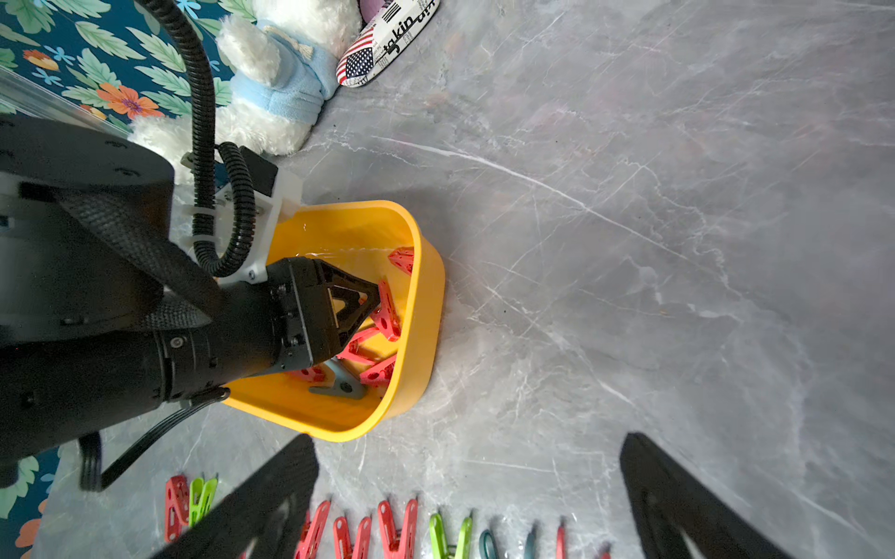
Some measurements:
Sorting the image centre and the white teddy bear seen at [284, 53] by x descending, which comes first, the object or the centre?
(a) the centre
(b) the object
Answer: a
Swinging the camera to the left, is the white teddy bear seen at [284, 53] lost from view earlier or later than the middle of the current shot?
(a) later
(b) earlier
Answer: a
